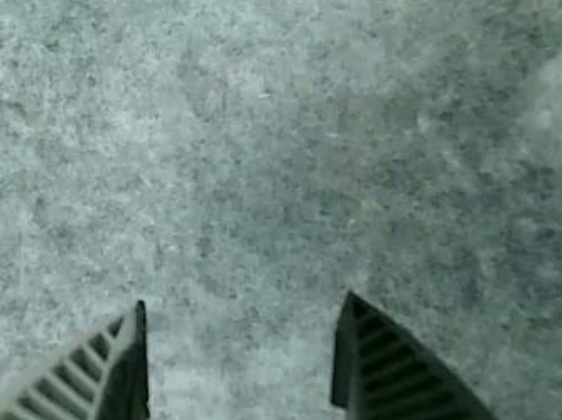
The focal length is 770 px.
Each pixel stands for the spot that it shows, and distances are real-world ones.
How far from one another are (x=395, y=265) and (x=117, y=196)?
58 millimetres

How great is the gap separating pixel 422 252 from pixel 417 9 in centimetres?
4.8

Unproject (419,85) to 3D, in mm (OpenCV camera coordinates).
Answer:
(27, -25, 155)

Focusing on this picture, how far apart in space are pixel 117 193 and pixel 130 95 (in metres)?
0.02

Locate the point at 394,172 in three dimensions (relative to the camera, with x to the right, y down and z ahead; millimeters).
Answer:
(22, -7, 155)

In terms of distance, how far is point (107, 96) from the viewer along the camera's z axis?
15.6cm

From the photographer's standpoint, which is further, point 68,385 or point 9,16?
point 9,16

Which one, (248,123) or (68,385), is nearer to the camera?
(68,385)

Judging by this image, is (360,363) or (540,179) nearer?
(360,363)

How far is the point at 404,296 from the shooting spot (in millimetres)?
155

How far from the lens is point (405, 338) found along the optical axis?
11.6 cm

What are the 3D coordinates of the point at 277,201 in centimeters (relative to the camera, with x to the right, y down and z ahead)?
(-0.1, -0.2, 15.6)

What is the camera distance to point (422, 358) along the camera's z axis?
11.1 centimetres

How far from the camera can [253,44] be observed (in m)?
0.16

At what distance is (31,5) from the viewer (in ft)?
0.51

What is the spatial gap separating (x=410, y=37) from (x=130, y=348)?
84 millimetres

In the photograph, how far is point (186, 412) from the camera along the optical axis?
0.512 feet

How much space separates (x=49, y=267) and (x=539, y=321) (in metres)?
0.10

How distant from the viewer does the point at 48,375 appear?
0.10m

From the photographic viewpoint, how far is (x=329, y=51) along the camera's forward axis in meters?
0.16

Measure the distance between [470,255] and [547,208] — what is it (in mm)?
17
